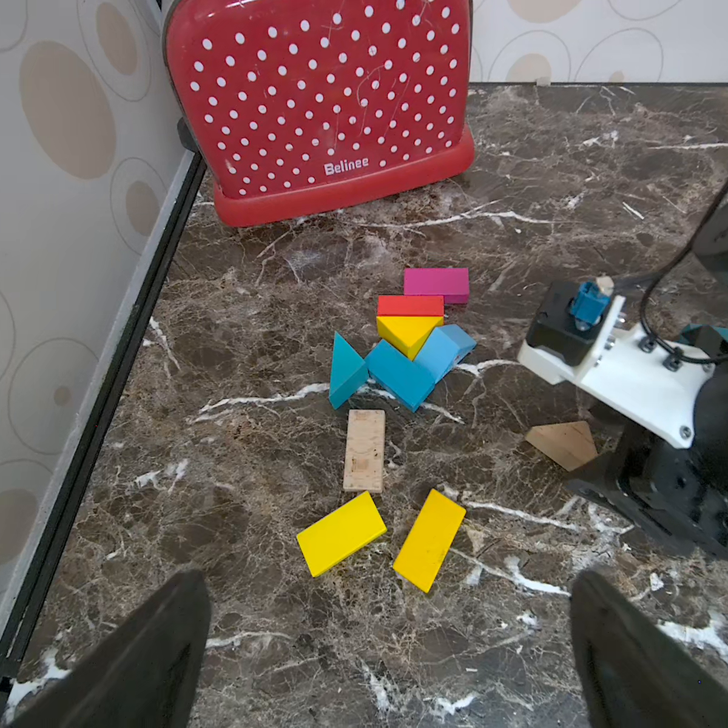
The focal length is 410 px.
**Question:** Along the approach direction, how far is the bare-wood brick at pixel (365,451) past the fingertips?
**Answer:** 194 mm.

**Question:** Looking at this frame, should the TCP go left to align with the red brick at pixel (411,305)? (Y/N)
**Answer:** N.

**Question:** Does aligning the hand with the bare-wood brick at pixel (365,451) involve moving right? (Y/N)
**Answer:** N.

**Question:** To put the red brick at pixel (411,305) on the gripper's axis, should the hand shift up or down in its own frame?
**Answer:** Down.

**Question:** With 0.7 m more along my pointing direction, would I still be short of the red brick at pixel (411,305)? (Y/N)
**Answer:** N.

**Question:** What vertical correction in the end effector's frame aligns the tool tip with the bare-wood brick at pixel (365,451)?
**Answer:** Down: 113 mm.

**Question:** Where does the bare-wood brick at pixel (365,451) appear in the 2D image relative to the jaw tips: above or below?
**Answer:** Above.

